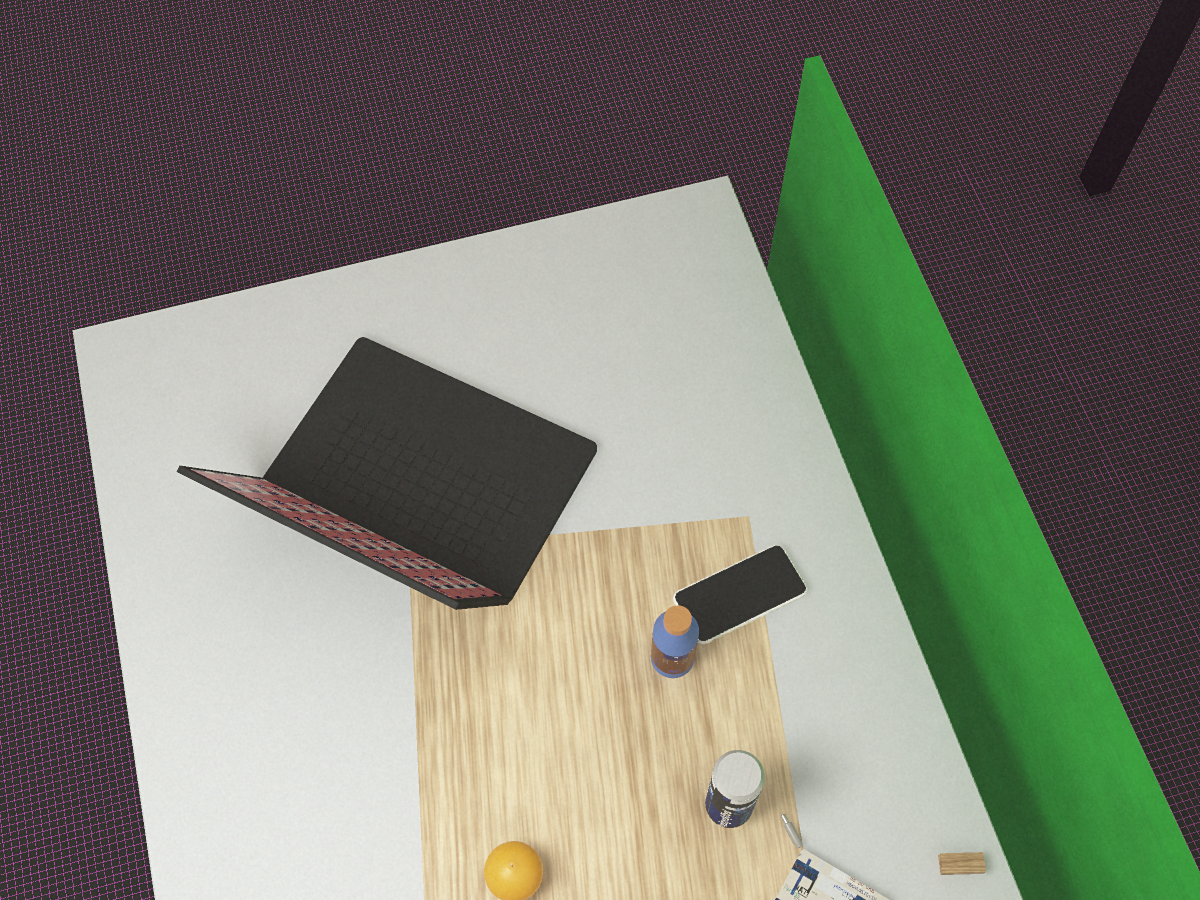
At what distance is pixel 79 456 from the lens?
101.55 inches

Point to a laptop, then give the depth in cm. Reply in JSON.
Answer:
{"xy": [419, 478], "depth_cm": 176.8}

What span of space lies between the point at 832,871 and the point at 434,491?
0.638 metres

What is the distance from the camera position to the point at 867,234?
1.774 metres

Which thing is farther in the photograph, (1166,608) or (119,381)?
(1166,608)

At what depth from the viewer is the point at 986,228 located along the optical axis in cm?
280.0

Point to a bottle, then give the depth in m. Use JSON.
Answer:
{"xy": [674, 642], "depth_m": 1.576}

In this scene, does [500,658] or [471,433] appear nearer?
[500,658]

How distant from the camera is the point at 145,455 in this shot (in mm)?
1796

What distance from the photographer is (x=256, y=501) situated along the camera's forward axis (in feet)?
5.085

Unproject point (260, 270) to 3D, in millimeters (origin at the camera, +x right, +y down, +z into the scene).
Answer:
(-647, -342, 2758)

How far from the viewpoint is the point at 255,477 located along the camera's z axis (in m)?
1.743

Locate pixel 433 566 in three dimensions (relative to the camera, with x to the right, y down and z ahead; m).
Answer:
(-0.192, 0.134, 1.669)

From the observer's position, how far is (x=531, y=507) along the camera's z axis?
1750mm

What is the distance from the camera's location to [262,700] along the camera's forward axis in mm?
1654

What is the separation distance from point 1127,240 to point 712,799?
5.670 feet

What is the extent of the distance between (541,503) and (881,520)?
20.86 inches

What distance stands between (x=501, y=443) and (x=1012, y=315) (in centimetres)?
130.7
